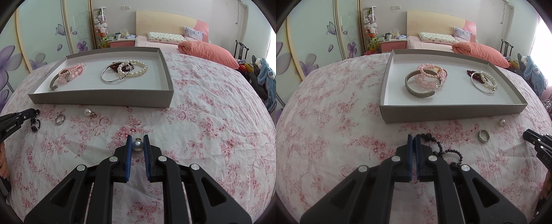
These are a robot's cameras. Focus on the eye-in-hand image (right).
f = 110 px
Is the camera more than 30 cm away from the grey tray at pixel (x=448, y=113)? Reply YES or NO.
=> NO.
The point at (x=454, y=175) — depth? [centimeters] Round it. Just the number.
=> 6
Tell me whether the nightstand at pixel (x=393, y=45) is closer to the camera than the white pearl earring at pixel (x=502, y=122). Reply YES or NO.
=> NO.
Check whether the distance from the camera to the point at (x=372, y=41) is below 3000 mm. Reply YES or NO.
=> YES.
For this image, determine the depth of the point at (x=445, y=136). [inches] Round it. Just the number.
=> 5
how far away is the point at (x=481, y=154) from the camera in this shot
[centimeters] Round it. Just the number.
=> 11
